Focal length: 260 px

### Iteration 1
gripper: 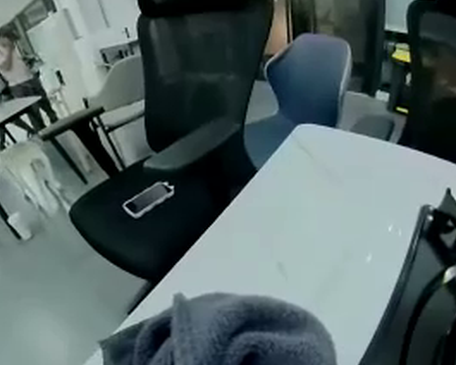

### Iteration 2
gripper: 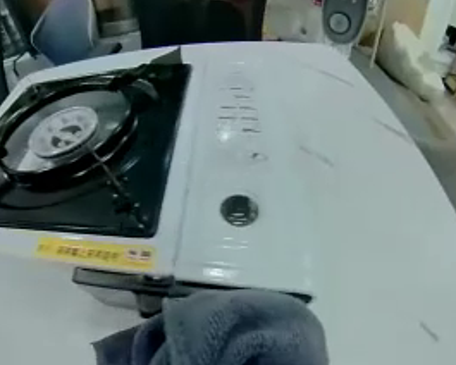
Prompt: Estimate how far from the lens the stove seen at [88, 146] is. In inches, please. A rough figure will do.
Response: 7

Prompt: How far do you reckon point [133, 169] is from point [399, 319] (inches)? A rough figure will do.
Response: 10

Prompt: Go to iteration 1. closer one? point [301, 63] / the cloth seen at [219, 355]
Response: cloth seen at [219, 355]

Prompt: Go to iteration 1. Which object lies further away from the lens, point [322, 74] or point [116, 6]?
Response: point [116, 6]

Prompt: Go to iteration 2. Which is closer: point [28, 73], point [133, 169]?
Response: point [133, 169]

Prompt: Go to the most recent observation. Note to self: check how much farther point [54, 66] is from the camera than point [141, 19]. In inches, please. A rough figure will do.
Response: 13

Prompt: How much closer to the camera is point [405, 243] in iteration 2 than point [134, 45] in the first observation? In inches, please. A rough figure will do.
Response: 126

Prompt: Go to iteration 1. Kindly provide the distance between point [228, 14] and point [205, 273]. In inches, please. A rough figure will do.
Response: 28

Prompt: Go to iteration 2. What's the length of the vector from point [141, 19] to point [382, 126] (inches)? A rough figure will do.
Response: 34

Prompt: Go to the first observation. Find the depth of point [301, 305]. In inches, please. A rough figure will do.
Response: 8

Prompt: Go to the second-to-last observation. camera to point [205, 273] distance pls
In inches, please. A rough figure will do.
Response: 10

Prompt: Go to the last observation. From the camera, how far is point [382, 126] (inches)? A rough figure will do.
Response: 15

